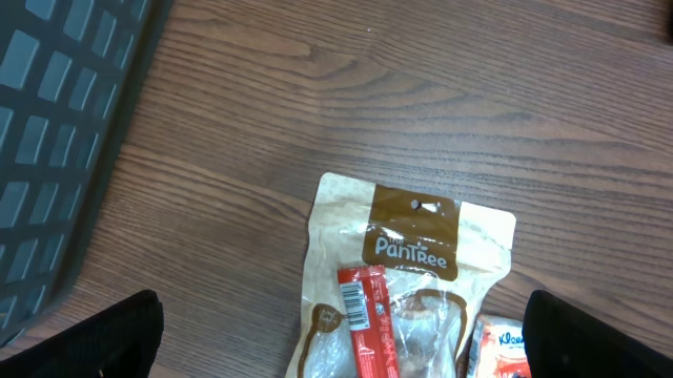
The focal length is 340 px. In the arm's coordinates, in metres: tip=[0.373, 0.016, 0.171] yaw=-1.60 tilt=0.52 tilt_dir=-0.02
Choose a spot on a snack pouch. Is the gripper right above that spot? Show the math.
Snack pouch: pixel (437, 239)
Going straight down, the gripper lands at: (337, 249)
Gap right in the image ≈ 0.075 m
Gap up in the image ≈ 0.006 m
Image right, in the arm's axes = (cos(yaw), sin(yaw)) = (cos(-1.60), sin(-1.60)) = (-0.029, -1.000)
Image up, in the arm's axes = (-sin(yaw), cos(yaw)) = (1.000, -0.029)
Move = gap right × image right + gap up × image up = 0.075 × (-0.029, -1.000) + 0.006 × (1.000, -0.029) = (0.004, -0.075) m
Target = tip + move = (0.373, 0.016) + (0.004, -0.075) = (0.377, -0.059) m
Distance to move = √(0.004² + (-0.075)²) = 0.075 m
Lined up (within 0.02 m)? 0.075 ≥ 0.02, so no
